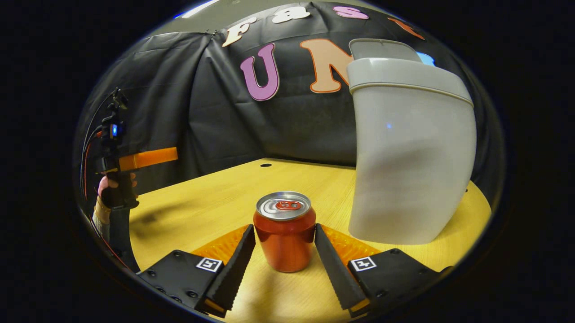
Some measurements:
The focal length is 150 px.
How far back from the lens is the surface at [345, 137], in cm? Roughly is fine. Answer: 52 centimetres
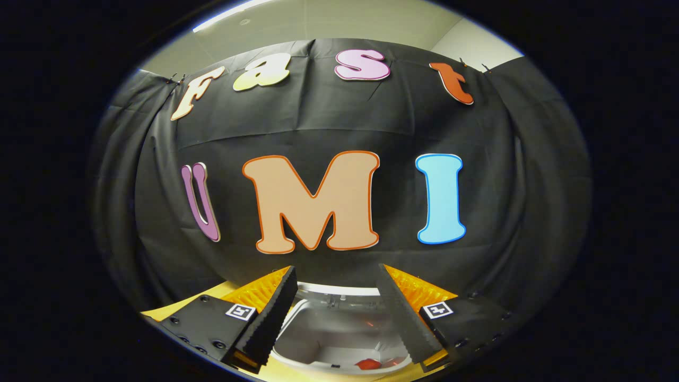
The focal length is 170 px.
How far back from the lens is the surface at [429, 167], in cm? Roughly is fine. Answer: 43 centimetres
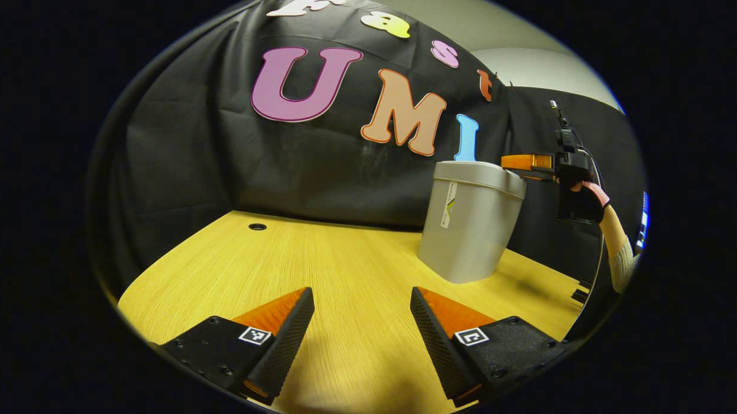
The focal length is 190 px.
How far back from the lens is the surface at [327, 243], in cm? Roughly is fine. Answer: 49 centimetres
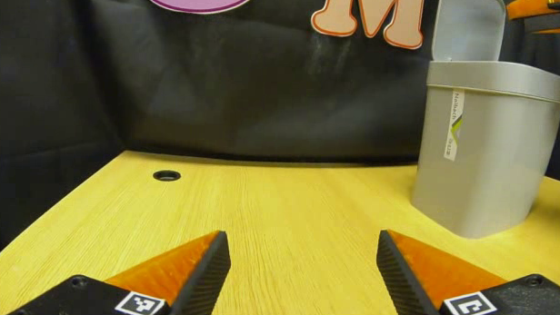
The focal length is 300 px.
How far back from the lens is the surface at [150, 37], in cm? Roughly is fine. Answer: 46 centimetres
